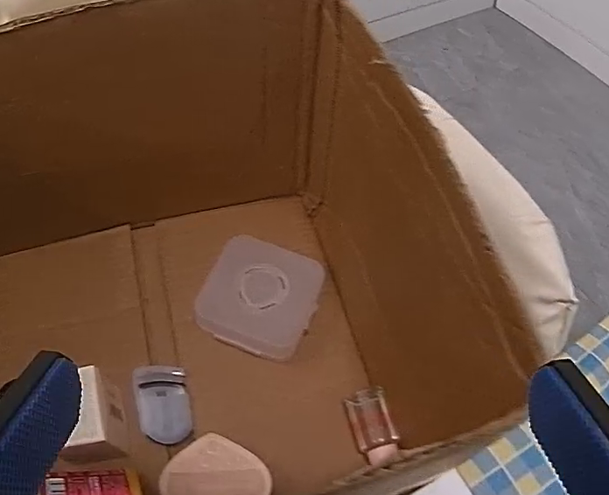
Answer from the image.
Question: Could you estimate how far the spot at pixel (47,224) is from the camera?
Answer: 16.2 in, roughly.

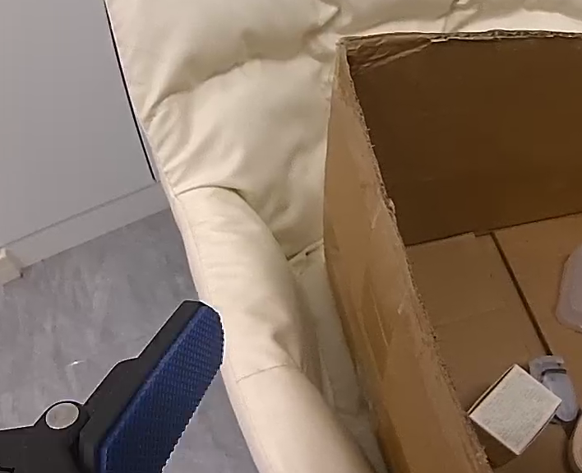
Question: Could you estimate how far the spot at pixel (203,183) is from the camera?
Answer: 14.7 in, roughly.

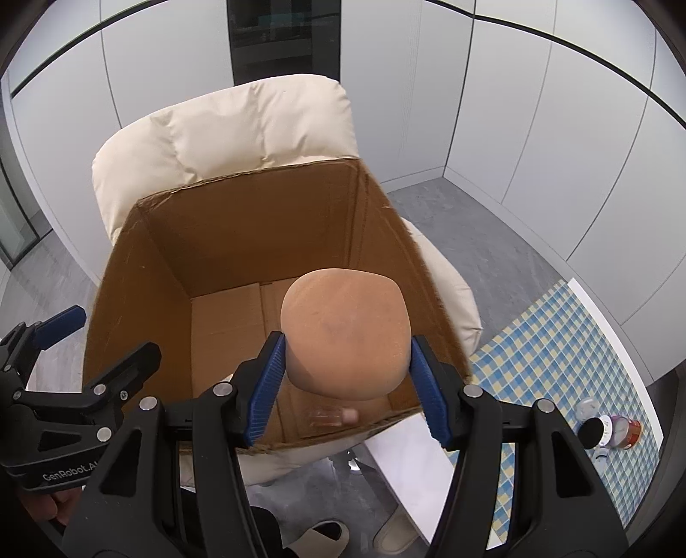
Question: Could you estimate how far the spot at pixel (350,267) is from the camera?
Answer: 17.1 in, roughly.

